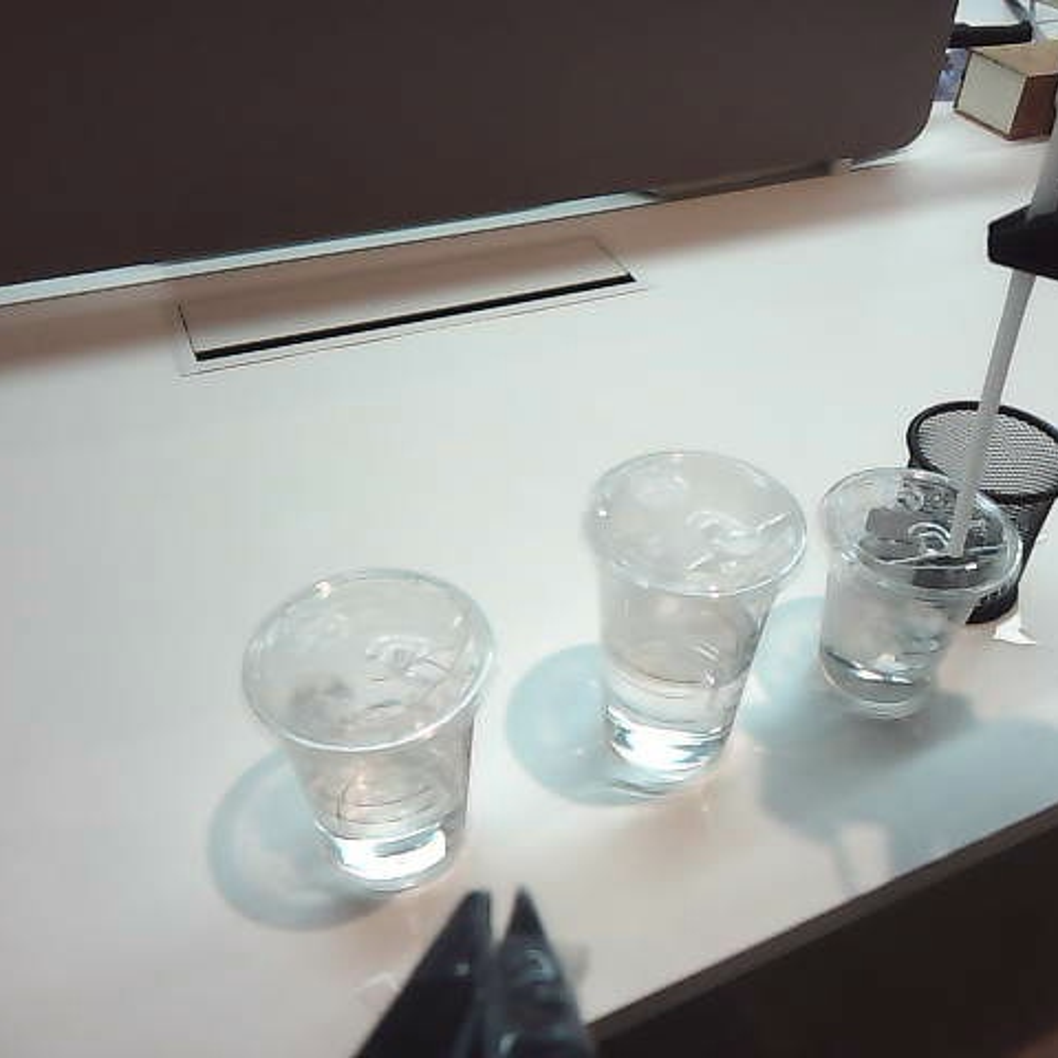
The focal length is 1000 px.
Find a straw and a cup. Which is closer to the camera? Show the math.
Straw: pixel (962, 516), depth ≈ 45.0 cm
Cup: pixel (369, 666), depth ≈ 38.8 cm
Comparison: 38.8 < 45.0
Closer: cup
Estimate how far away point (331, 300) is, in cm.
84.4
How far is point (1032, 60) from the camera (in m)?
1.175
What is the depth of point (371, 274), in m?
0.880
